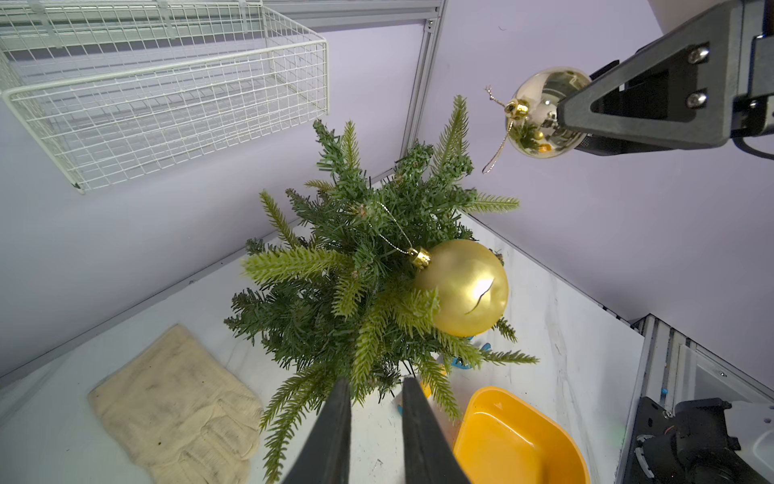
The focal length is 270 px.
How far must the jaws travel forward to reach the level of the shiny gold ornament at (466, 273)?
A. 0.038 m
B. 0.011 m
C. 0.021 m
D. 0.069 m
D.
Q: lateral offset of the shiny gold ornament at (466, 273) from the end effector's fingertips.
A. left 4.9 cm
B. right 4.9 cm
B.
